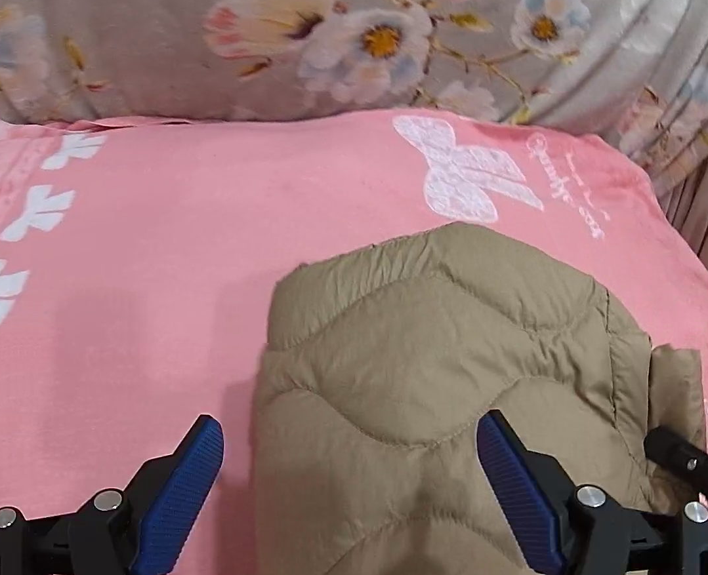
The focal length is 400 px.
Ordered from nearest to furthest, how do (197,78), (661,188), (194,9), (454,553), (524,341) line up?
(454,553) → (524,341) → (194,9) → (197,78) → (661,188)

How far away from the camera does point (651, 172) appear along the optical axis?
74.4 centimetres

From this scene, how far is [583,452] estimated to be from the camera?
0.516 ft

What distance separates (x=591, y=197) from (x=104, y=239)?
773mm

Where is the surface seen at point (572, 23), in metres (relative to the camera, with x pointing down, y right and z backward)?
(-0.484, 0.396, -0.538)

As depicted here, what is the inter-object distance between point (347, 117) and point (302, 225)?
315mm

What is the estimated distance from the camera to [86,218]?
0.419 metres

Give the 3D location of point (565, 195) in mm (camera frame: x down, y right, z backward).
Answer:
(-168, 377, -636)

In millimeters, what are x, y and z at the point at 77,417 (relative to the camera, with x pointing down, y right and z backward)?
(101, -220, -254)

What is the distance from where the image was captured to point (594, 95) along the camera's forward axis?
642 mm

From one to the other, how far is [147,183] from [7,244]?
209mm

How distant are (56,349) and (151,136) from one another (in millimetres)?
391

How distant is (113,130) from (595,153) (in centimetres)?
92.1

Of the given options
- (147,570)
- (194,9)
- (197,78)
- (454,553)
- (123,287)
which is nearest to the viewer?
(147,570)

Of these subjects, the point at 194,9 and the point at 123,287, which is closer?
the point at 123,287

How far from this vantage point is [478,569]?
0.114 meters

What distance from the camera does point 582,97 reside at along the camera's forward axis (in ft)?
2.131

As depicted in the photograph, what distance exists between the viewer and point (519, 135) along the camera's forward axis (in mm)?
708

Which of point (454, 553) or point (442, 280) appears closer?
point (454, 553)

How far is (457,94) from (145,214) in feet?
1.875

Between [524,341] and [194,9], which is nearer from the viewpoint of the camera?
[524,341]

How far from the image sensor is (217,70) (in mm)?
521

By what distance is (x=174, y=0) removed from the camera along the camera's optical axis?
0.403m
